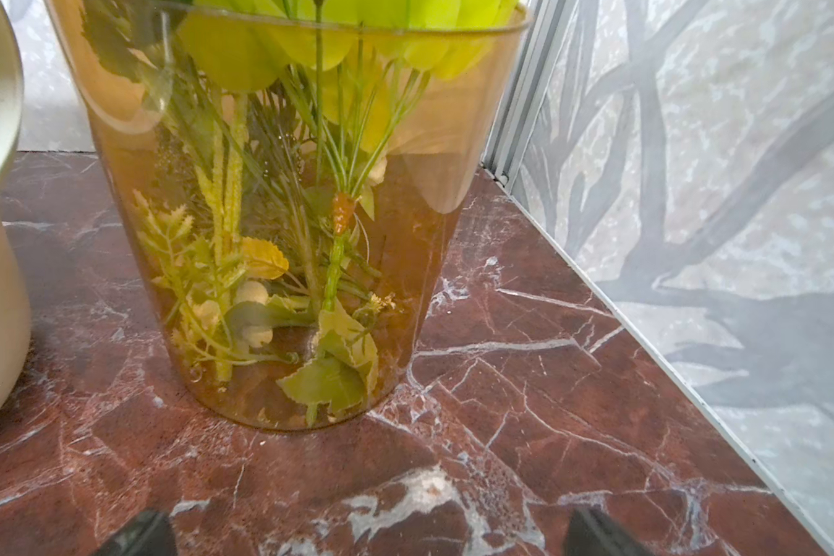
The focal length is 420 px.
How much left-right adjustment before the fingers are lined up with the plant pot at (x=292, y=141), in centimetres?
Roughly 2.1 centimetres to the left for the plant pot at (x=292, y=141).
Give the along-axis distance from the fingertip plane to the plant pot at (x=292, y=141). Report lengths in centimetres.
The plant pot at (x=292, y=141) is 5.6 centimetres ahead.
